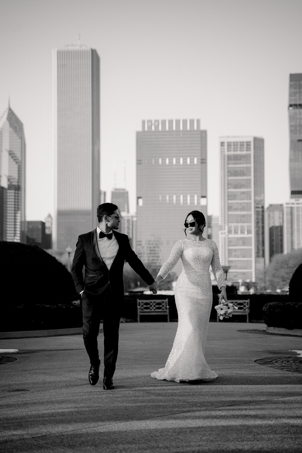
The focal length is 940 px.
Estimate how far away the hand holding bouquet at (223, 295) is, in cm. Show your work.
Edges: (224, 286), (225, 301)
Physical size ≈ 15.4 cm
Size in pixels = √((225 - 224)² + (301 - 286)²) = 15 px
Distance from the camera = focal length · physical size / size in pixels = 940 · 15.4 / 15 = 965.1 cm
